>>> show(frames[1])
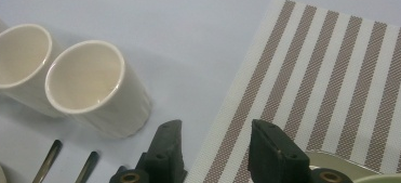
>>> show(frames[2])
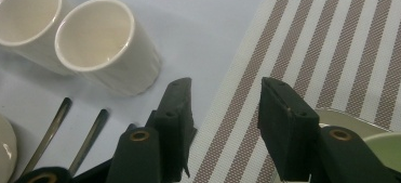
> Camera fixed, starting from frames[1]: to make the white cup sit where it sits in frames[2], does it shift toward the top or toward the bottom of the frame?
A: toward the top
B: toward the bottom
A
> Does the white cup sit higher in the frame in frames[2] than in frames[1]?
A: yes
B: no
A
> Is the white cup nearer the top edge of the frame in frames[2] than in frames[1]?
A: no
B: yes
B
